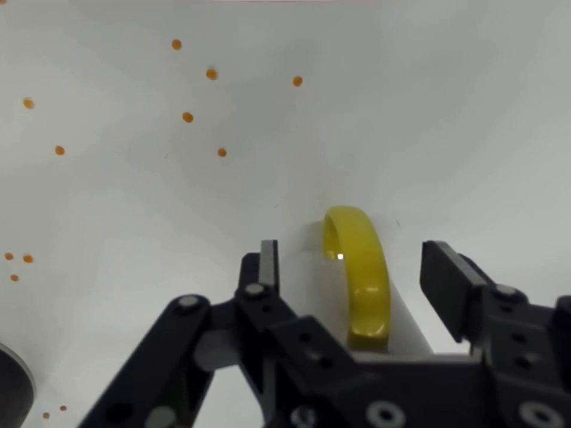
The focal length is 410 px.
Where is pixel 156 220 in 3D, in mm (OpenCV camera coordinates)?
(-70, 3, 219)

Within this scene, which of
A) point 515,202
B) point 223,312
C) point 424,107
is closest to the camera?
point 223,312

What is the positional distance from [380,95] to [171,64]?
10.1 centimetres

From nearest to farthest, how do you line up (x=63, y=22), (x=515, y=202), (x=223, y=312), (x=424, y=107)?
(x=223, y=312) → (x=63, y=22) → (x=424, y=107) → (x=515, y=202)

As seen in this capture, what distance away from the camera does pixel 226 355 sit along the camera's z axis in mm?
112

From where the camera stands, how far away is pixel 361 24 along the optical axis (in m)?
0.188

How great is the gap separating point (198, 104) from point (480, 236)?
0.565 feet

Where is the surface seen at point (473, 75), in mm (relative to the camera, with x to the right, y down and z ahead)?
(91, -67, 200)

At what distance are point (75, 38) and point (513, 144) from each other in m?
0.220

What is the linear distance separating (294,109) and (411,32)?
6.4cm

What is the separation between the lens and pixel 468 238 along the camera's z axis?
237mm

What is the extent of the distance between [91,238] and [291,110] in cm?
13.0

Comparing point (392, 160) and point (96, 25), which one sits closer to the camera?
point (96, 25)

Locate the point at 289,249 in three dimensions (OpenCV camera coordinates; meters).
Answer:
(0.002, 0.020, 0.232)

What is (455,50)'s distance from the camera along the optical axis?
19.5 cm

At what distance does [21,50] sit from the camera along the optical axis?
0.181 m

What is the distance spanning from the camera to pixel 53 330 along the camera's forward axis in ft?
0.801

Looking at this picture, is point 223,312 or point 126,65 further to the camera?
point 126,65

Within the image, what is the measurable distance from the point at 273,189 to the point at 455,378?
0.145 meters

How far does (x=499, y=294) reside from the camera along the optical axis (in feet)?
0.398

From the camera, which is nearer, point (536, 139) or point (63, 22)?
point (63, 22)

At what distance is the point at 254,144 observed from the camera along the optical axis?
0.207m

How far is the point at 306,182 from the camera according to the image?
0.217m
